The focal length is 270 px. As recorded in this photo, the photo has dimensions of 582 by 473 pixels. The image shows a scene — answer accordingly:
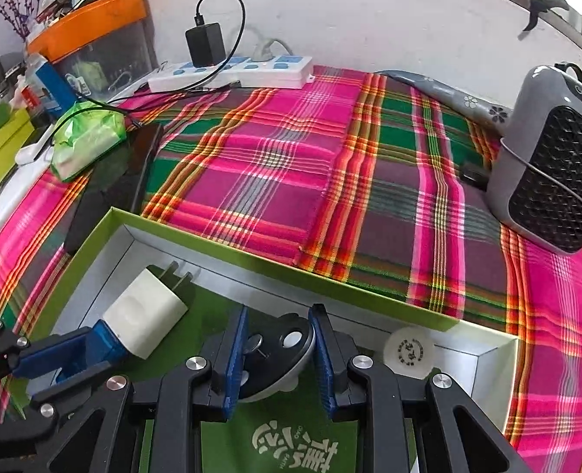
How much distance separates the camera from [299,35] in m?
0.34

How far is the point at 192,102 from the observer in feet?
0.98

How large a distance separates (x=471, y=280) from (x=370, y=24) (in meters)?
0.37

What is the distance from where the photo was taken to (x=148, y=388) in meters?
0.06

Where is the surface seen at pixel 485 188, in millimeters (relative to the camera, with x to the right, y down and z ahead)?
(166, -42, 181)

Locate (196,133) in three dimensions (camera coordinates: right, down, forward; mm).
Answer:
(-93, -104, 240)

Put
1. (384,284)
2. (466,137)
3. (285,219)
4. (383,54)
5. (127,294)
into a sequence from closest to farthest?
(127,294), (384,284), (285,219), (466,137), (383,54)

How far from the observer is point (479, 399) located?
8.9 centimetres

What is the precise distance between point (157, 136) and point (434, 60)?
1.263 feet

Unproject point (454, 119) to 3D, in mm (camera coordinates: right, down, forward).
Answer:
(202, -144, 259)

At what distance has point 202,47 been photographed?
0.958 feet

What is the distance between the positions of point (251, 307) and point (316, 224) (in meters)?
0.07

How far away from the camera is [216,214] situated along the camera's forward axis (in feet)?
0.58

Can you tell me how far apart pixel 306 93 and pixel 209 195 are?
0.19 meters

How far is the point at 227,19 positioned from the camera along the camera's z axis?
1.132ft

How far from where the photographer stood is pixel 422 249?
0.16m

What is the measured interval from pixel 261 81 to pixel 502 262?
0.32 m

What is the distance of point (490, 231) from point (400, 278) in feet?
0.30

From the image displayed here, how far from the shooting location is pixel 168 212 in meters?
0.18

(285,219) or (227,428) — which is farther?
(285,219)

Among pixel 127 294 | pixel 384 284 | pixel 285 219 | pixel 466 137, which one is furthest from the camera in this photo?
pixel 466 137

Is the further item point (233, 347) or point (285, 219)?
point (285, 219)
